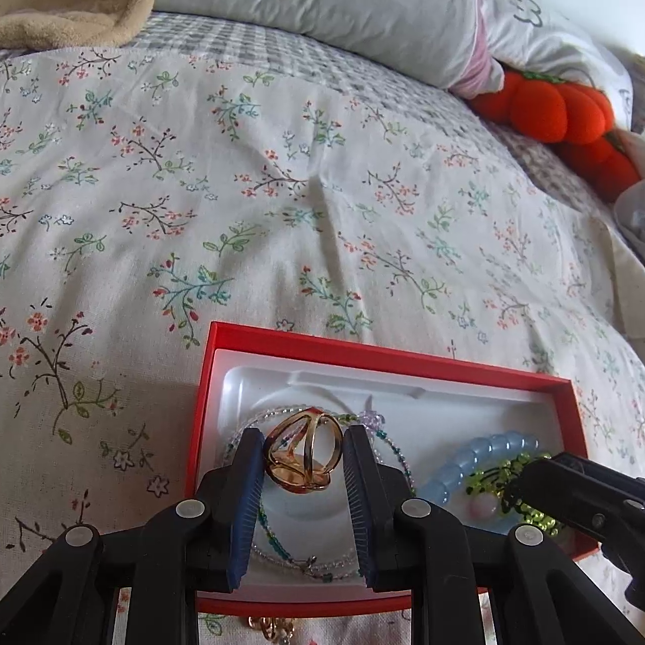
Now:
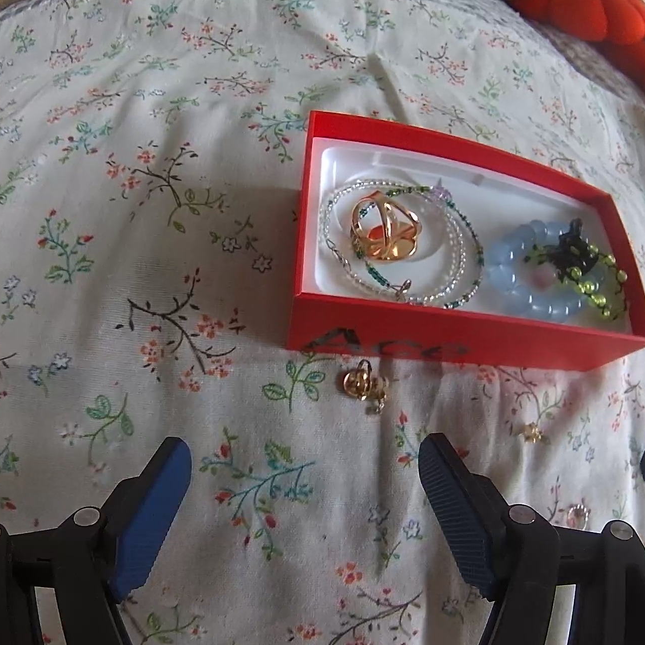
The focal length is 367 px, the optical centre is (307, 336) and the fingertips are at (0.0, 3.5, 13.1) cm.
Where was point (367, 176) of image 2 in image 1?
[280, 401]
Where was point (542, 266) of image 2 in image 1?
[482, 496]
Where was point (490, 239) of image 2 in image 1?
[424, 474]
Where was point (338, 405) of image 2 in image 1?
[242, 638]
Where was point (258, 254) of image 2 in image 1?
[153, 474]
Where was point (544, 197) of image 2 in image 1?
[491, 398]
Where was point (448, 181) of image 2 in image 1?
[381, 397]
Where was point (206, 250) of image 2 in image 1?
[96, 465]
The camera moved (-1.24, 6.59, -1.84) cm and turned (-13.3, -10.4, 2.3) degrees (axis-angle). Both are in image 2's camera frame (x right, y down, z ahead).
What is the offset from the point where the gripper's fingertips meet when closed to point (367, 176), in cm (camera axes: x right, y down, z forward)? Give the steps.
Match in image 1: (280, 401)
Lens distortion: too large to triangulate
Depth by eye: about 15.1 cm
Right of the camera: about 2.6 cm
Down from the camera: about -7.1 cm
Offset = (right, down, depth) - fingertips = (2.6, -7.1, 15.1) - (0.0, 3.5, 13.1) = (2.6, -10.6, 2.0) cm
Between the fingers? no
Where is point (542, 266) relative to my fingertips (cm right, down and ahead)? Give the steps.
Match in image 1: (482, 496)
Lens distortion: too large to triangulate
Depth by eye: about 14.4 cm
Right of the camera: about 11.0 cm
Down from the camera: about -3.3 cm
Offset = (right, down, depth) - fingertips = (11.0, -3.3, 14.4) - (0.0, 3.5, 13.1) = (11.0, -6.8, 1.3) cm
Between the fingers? no
